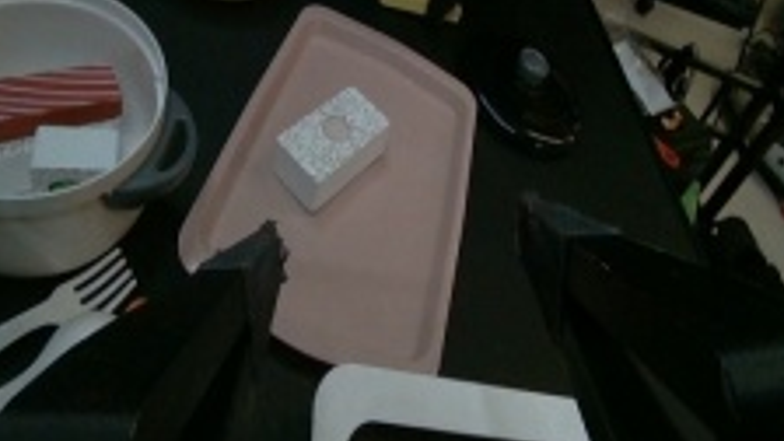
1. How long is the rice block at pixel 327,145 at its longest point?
Roughly 71 mm.
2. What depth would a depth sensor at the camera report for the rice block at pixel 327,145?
The camera is 329 mm from the rice block at pixel 327,145.
